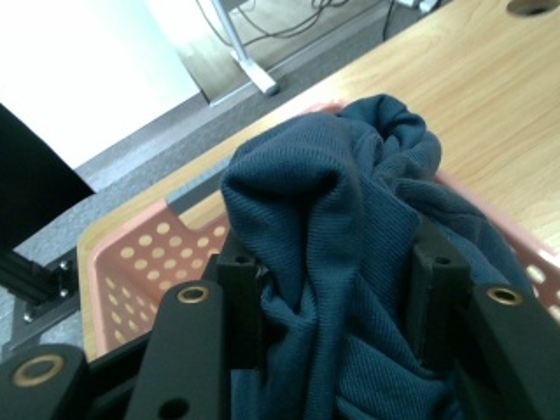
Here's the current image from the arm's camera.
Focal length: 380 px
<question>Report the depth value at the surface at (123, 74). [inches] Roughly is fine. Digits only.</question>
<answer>61</answer>
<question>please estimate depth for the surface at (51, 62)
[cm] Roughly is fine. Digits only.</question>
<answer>140</answer>
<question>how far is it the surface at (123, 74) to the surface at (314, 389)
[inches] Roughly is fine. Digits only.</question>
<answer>67</answer>
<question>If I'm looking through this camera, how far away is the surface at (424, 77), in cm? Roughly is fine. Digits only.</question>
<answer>38</answer>
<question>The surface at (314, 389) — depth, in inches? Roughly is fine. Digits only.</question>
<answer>3</answer>
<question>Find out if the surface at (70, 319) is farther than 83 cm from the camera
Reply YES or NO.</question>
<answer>YES</answer>
